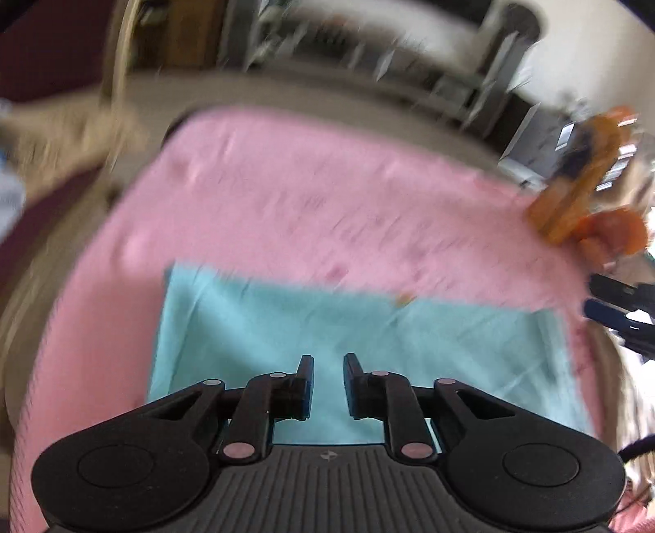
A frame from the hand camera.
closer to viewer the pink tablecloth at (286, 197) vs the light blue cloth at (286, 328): light blue cloth
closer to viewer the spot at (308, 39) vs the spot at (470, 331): spot at (470, 331)
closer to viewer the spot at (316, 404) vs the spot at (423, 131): spot at (316, 404)
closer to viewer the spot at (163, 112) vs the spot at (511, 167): spot at (163, 112)
